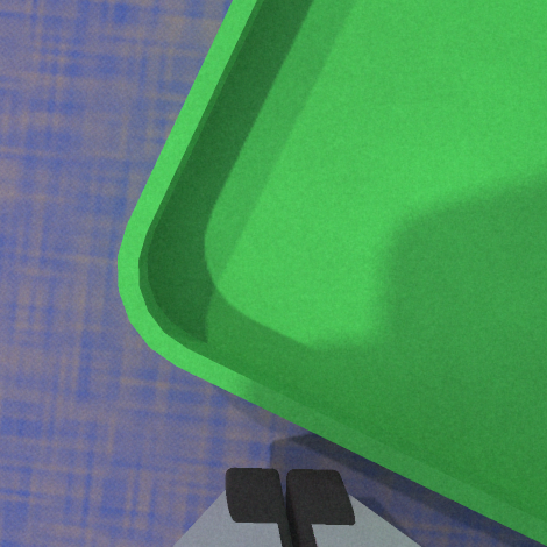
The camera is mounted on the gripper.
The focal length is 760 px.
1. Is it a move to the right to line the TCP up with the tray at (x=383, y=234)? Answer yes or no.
Yes
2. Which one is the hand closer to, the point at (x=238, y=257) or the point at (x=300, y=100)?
Go with the point at (x=238, y=257).
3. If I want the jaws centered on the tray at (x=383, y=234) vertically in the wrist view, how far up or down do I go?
Go 1.8 inches up.
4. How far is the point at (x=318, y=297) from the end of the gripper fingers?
Approximately 1.4 inches.
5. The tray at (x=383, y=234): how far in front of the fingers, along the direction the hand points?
Roughly 0.2 inches.
